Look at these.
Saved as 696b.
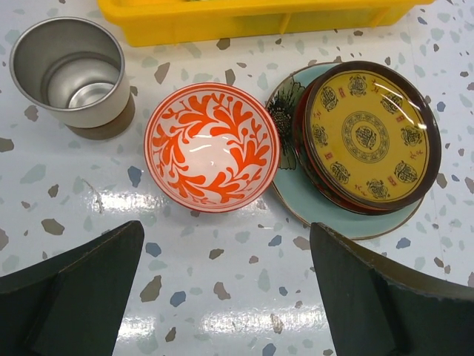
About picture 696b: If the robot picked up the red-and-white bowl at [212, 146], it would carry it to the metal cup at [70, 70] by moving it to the left in the frame.
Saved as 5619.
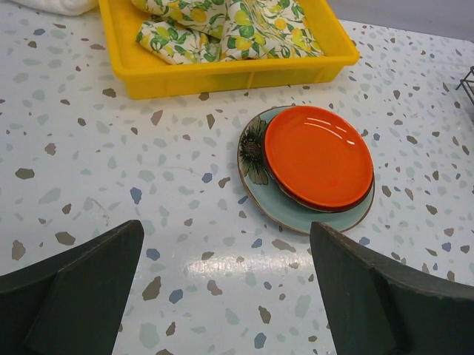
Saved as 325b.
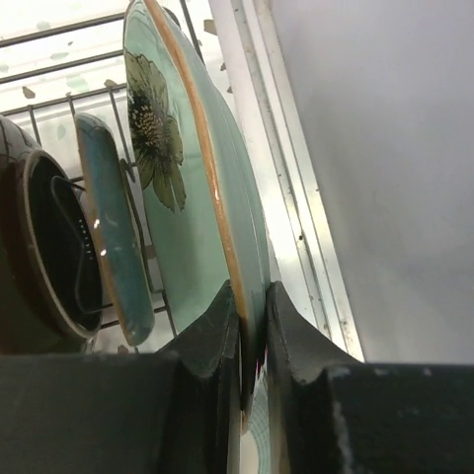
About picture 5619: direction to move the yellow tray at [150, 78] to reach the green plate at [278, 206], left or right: right
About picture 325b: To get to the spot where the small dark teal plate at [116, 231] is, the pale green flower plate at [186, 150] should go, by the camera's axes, 2.8cm to the left, 4.1cm down and 1.9cm back.
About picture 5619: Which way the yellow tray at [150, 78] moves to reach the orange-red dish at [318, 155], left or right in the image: right.
